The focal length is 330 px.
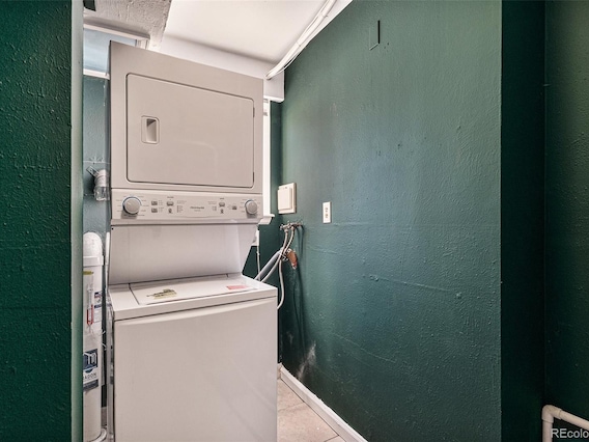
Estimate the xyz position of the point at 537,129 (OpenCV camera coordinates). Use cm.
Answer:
(102, -39, 140)

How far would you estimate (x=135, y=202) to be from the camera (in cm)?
150

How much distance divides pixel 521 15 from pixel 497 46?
192 mm

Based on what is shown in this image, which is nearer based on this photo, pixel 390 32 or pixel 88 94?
pixel 390 32

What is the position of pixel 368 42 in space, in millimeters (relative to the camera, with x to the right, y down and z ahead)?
(442, -1069, 1969)

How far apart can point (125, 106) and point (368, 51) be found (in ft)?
4.59

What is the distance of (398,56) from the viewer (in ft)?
5.80

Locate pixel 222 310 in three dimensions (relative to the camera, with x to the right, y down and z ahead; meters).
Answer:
(-0.36, 0.44, 1.60)

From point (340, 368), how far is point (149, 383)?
50.9 inches

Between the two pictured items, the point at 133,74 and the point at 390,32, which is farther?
the point at 390,32

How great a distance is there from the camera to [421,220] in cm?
164

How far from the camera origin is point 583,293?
1296mm

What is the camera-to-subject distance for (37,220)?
2.69ft

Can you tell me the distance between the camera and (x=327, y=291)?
2413mm

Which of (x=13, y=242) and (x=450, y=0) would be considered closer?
(x=13, y=242)

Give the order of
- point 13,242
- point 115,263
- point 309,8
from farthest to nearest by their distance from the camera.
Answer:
point 309,8 → point 115,263 → point 13,242

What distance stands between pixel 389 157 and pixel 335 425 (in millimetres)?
1818

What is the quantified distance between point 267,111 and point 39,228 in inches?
99.1

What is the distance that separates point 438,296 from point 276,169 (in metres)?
1.96

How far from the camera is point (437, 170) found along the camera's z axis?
5.12ft

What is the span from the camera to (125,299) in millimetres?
1527

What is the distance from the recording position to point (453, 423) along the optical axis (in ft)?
4.85

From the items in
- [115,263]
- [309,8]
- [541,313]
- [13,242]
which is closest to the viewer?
[13,242]
